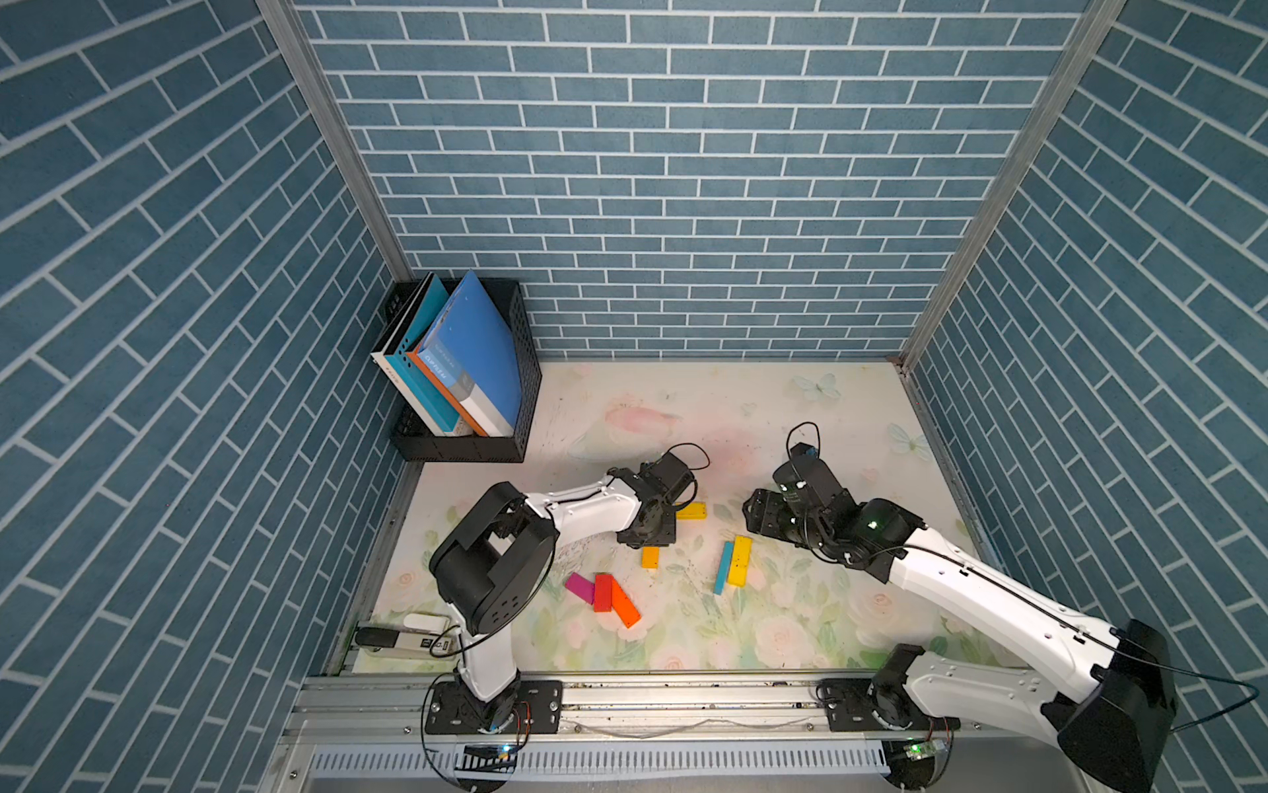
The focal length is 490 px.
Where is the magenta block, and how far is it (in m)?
(575, 584), 0.872 m
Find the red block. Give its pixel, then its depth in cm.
(603, 595), 84.3 cm
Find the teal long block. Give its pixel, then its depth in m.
(726, 559), 0.878 m
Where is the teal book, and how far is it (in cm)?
(392, 353), 81.4 cm
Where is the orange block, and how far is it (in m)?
(623, 606), 0.851 m
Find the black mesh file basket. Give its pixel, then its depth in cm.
(413, 435), 105.3 cm
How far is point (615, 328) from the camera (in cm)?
120.6
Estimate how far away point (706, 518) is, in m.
0.968
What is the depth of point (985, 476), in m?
0.991
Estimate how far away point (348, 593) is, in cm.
89.6
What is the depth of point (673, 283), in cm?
109.3
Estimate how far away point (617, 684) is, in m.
0.786
